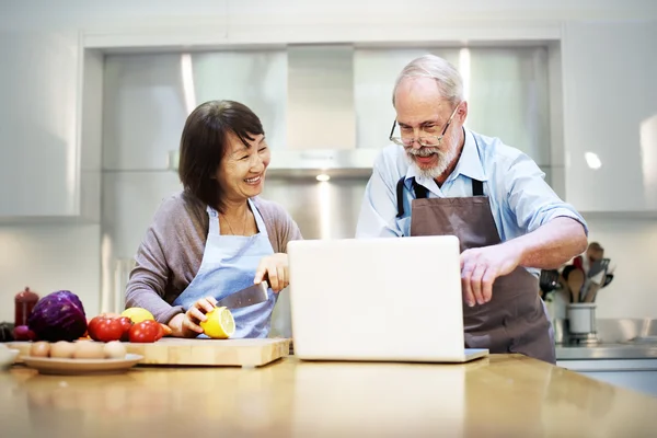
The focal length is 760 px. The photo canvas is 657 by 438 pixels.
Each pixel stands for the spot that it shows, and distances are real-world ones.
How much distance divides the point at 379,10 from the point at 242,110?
1.75m

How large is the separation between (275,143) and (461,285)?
7.61ft

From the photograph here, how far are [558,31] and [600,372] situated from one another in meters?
1.47

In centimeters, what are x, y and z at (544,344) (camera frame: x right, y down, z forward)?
(57, 33, 199)

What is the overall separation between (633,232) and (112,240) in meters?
2.47

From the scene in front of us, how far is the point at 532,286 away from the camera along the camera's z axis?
6.57 ft

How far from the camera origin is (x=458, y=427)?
2.29 feet

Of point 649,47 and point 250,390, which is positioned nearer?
point 250,390

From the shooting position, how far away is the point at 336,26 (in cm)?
331

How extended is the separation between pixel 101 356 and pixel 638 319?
9.82 ft

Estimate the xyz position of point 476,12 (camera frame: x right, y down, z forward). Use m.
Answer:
(0.69, -0.96, 3.50)

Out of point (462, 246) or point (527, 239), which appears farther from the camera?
point (462, 246)

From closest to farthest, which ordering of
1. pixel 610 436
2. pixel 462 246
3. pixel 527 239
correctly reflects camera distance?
pixel 610 436 → pixel 527 239 → pixel 462 246

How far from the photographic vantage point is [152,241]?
203cm

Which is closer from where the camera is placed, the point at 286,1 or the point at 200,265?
the point at 200,265

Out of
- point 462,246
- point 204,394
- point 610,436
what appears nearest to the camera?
point 610,436

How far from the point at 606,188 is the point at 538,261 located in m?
1.84

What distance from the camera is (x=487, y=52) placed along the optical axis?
11.6 ft

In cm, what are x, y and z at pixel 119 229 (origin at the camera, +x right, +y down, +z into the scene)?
(-99, 5, 358)

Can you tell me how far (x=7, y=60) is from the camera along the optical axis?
11.1 ft

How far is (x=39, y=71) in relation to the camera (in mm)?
3367

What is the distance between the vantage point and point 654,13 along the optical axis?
11.9ft

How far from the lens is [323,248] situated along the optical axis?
1.32m
